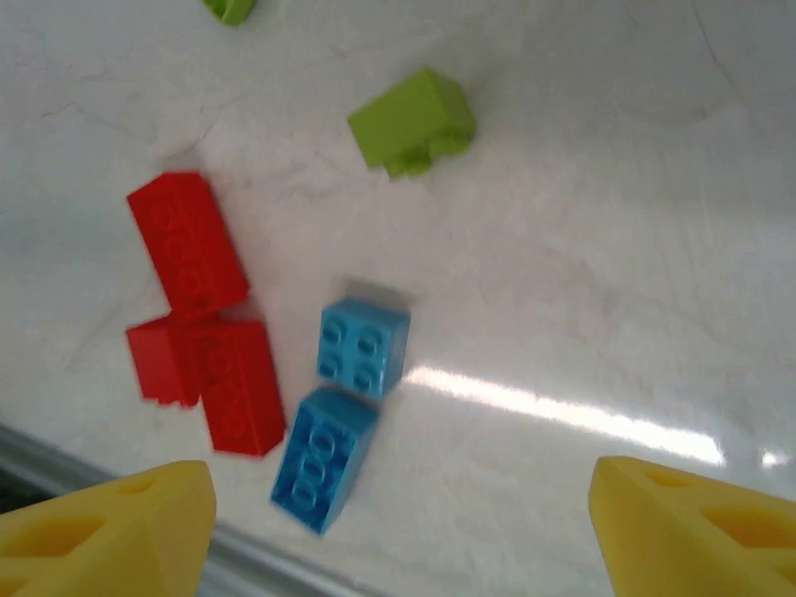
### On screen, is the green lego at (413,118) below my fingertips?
no

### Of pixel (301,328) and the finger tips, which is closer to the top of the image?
pixel (301,328)

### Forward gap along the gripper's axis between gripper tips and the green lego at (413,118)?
0.09m

